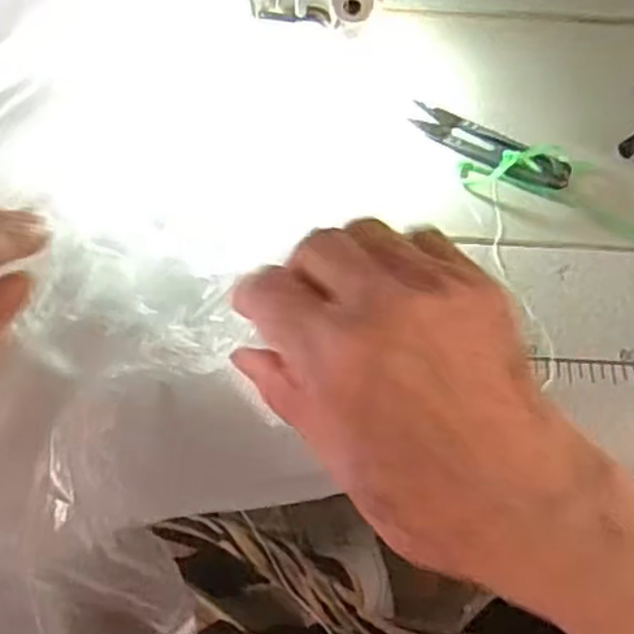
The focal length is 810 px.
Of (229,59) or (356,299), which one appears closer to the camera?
(356,299)

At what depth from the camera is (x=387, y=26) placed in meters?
0.47

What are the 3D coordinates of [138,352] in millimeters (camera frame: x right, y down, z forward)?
(-74, 15, 337)

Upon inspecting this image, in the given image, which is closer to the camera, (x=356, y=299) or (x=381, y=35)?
(x=356, y=299)

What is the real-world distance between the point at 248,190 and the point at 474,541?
253mm

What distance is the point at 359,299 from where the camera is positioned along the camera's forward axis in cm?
23.5

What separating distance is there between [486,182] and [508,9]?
5.72 inches

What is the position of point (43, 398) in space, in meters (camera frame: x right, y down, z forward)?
(-0.115, 0.034, 0.339)

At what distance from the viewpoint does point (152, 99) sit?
1.394 ft

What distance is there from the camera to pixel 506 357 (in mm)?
241

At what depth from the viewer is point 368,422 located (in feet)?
0.74

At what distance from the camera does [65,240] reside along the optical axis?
1.229 ft

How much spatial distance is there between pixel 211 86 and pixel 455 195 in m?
0.14

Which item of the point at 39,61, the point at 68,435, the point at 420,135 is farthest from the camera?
the point at 420,135

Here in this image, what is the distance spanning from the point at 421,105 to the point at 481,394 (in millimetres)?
260

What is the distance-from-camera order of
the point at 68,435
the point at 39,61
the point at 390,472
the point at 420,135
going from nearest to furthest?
the point at 390,472 < the point at 68,435 < the point at 39,61 < the point at 420,135

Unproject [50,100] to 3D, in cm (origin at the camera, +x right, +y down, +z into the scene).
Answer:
(-12.9, -10.4, 39.8)

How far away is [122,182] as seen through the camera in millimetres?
413

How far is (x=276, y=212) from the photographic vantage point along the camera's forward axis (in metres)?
0.43

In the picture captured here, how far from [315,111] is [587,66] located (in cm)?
16.0

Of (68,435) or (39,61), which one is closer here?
(68,435)

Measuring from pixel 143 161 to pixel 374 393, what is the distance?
24.1 centimetres

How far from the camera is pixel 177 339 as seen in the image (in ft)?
1.13
